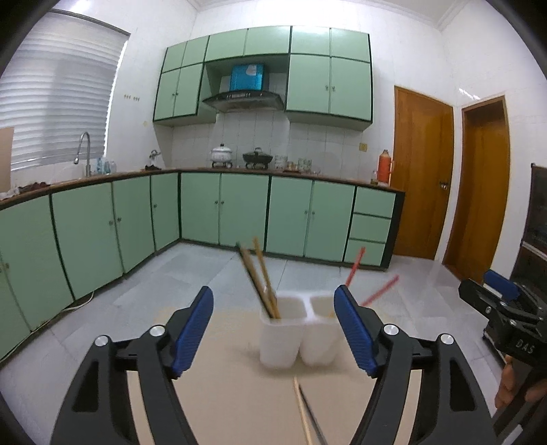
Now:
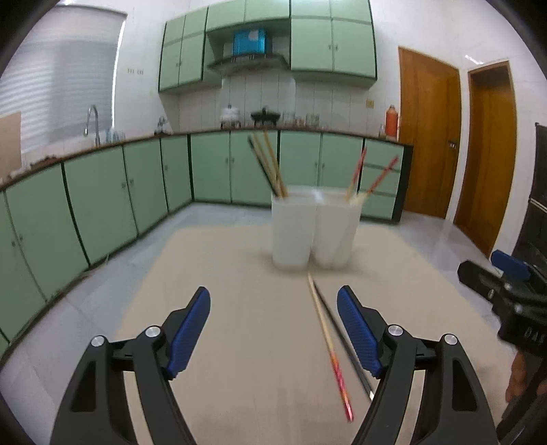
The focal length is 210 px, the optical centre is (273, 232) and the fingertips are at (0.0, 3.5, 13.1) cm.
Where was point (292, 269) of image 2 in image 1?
[279, 368]
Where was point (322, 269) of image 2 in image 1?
[308, 368]
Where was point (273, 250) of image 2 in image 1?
[260, 348]
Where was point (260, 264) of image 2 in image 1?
[247, 362]
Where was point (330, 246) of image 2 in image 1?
[317, 351]
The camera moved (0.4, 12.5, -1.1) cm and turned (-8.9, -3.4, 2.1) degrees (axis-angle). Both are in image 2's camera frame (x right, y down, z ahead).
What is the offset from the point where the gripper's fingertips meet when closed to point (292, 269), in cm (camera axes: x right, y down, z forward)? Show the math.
Same point in image 1: (279, 368)
Lens distortion: too large to triangulate
Depth by eye ≈ 35.7 cm
Right of the camera ≈ 3.4 cm
Down from the camera ≈ 6.3 cm
Offset = (right, down, depth) - fingertips = (3.4, 6.3, 35.7) - (0.0, 3.5, 13.1) = (3.4, 2.8, 22.6) cm
Between the fingers? no
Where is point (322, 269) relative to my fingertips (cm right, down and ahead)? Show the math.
Same point in image 1: (308, 368)
Lens distortion: too large to triangulate
Depth by eye ≈ 35.7 cm
Right of the camera ≈ 8.7 cm
Down from the camera ≈ 6.5 cm
Offset = (right, down, depth) - fingertips = (8.7, 6.5, 35.7) - (0.0, 3.5, 13.1) = (8.7, 3.0, 22.6) cm
Between the fingers? no
